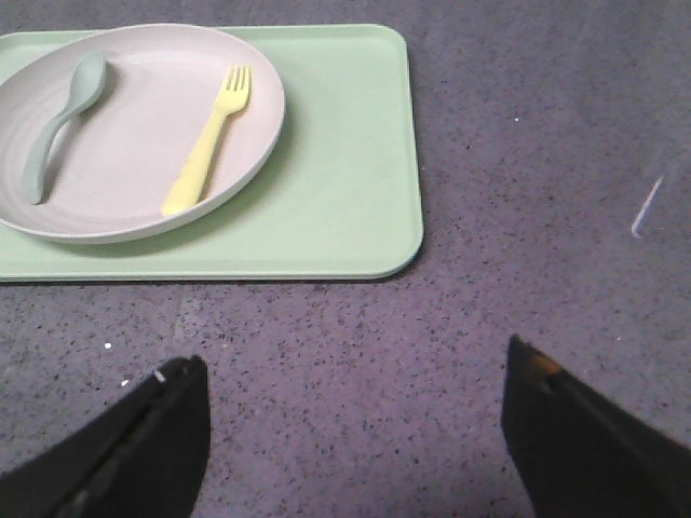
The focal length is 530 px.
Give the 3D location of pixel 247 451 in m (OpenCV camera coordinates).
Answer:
(-0.047, 0.102, 0.265)

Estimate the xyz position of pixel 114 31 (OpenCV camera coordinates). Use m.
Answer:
(-0.186, -0.176, 0.440)

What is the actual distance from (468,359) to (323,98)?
9.35 inches

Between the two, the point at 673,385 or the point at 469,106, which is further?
the point at 469,106

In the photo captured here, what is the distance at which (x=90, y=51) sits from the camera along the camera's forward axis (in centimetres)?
43.6

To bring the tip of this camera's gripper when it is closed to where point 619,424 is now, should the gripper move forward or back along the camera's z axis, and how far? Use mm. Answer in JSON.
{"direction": "back", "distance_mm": 36}

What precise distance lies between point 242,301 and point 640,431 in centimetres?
25.9

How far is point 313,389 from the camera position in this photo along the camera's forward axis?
28.3 cm

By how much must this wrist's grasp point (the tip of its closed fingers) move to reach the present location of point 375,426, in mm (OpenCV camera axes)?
(14, 59, 153)

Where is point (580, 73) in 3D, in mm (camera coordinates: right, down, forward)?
(191, -138, 430)

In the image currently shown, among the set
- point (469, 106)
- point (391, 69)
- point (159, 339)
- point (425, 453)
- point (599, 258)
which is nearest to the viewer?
point (425, 453)

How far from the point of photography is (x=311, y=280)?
32.3 cm

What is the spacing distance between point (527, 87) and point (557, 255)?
0.16 metres

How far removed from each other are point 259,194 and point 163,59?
0.18 metres

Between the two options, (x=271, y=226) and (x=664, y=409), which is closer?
(x=664, y=409)

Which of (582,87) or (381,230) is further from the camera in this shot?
(582,87)

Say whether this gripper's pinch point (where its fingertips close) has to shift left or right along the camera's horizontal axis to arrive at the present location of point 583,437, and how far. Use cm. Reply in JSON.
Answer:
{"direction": "right", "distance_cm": 3.3}

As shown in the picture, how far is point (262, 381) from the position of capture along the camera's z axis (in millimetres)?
286

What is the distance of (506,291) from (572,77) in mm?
218

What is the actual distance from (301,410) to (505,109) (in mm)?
273

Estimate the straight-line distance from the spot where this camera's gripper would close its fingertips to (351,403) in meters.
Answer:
0.17

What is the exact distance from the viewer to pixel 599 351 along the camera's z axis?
0.948ft

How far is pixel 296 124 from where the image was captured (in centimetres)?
40.5

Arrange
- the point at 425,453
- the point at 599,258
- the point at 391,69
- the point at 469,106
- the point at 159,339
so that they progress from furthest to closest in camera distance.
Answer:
1. the point at 391,69
2. the point at 469,106
3. the point at 599,258
4. the point at 159,339
5. the point at 425,453

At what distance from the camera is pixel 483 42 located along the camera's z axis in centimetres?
46.2

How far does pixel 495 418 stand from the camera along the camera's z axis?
0.27 meters

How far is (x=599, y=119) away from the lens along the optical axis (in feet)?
1.30
